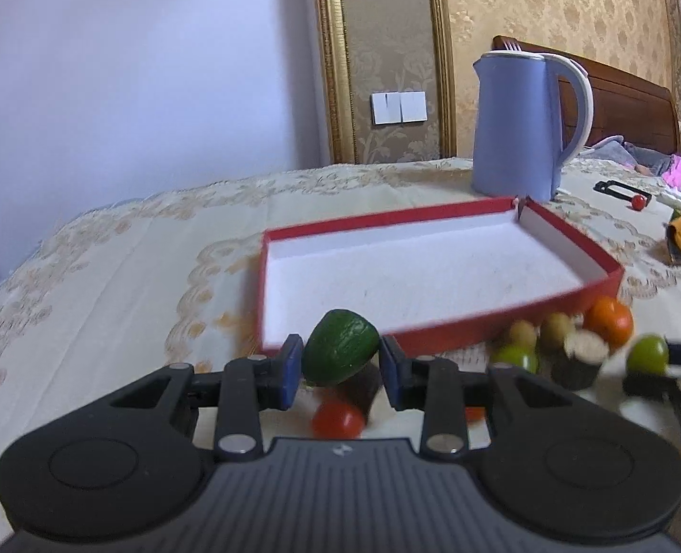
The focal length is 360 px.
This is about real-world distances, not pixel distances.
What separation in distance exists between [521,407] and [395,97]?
3.316ft

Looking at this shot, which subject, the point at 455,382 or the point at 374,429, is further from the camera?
the point at 374,429

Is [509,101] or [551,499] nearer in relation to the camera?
[551,499]

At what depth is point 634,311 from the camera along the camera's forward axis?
0.804 feet

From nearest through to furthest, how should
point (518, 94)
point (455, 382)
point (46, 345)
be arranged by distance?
point (455, 382)
point (46, 345)
point (518, 94)

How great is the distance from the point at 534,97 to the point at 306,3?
2.452 ft

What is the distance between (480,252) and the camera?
36.3 cm

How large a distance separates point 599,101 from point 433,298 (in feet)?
5.136

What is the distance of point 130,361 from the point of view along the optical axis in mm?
257

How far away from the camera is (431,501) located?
0.048 m

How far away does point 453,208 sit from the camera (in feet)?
1.317

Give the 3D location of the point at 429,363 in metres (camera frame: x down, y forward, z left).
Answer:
(0.026, 0.102, -0.027)

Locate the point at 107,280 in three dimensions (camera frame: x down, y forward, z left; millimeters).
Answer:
(10, 382, 296)

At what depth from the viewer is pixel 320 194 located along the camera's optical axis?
0.575 meters

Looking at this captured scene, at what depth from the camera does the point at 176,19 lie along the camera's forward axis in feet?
2.317

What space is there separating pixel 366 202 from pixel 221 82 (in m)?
0.645

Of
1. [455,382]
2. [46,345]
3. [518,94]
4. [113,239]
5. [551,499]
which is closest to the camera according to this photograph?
[551,499]

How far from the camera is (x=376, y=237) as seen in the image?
39.7 cm

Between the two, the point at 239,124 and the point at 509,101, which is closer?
the point at 509,101

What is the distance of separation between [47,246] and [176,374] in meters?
0.679

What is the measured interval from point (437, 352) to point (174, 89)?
953 mm

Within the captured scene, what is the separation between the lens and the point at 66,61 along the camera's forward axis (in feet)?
2.076

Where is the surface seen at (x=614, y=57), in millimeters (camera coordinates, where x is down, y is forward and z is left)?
(-1104, 1147, -1430)
